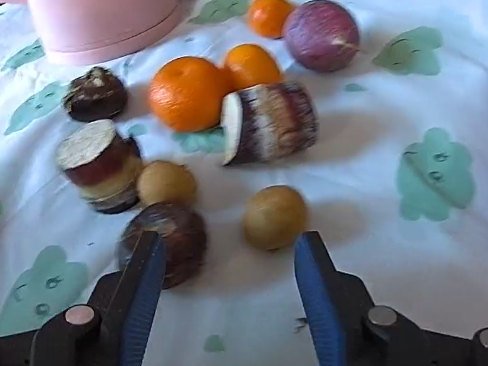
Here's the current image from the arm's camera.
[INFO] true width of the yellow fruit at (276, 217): 0.027 m
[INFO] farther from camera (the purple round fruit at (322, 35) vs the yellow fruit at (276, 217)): The purple round fruit
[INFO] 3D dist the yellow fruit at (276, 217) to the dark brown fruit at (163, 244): 0.053 m
